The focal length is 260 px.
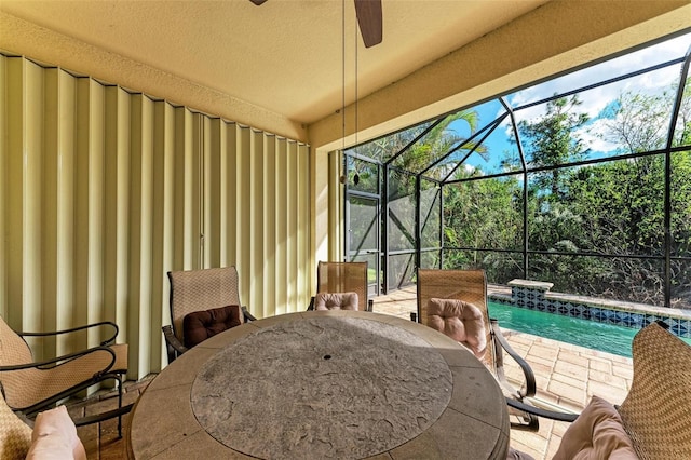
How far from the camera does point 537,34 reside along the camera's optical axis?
1903 mm

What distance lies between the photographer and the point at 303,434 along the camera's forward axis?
29.4 inches

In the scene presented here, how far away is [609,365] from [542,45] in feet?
10.0

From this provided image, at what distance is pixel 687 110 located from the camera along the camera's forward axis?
11.0ft

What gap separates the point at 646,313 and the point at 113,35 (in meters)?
7.08

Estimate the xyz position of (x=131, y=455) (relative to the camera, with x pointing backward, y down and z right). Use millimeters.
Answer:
(-668, 588, -560)

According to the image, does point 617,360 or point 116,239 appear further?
point 617,360

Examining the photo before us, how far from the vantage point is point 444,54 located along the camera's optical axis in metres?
2.40

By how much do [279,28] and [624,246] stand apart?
228 inches

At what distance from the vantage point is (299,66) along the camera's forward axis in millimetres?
2551

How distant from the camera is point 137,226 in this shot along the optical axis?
2.37 meters

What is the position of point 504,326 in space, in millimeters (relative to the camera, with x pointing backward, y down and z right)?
(-3939, 1488, 2452)

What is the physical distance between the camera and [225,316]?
2.19 meters

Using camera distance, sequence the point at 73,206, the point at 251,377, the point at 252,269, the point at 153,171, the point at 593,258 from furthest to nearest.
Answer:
the point at 593,258, the point at 252,269, the point at 153,171, the point at 73,206, the point at 251,377

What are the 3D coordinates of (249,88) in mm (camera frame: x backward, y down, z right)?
(-2912, -1616, -1088)

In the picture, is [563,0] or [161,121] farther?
[161,121]

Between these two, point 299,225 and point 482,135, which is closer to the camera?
point 299,225

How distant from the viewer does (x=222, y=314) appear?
7.19 feet

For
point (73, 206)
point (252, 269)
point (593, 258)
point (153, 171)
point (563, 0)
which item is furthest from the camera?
point (593, 258)

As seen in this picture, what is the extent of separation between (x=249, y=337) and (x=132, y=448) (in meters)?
0.80

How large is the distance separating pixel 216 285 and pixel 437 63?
117 inches

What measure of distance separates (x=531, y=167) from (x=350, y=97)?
378 cm

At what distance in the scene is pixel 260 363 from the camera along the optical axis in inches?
46.1
